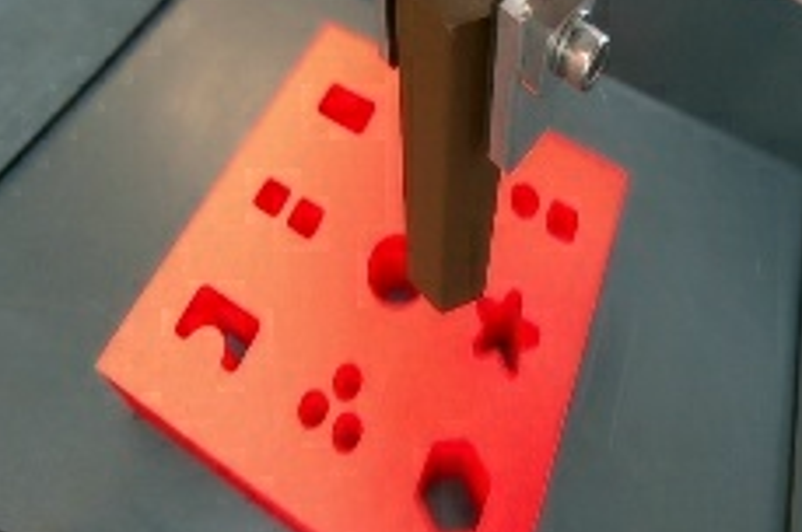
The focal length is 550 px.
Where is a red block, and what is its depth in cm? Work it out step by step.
Position in the image: (285, 337)
Edges: (213, 193), (563, 426)
Size in the image = √((563 - 213)² + (426 - 193)²) = 420 px
Real size ≈ 22.7 cm
Distance from the camera = focal length × real size / size in the image = 550 × 22.7 / 420 = 29.7 cm
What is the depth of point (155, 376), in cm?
28.3
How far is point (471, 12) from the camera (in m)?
0.118
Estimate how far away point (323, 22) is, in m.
0.477
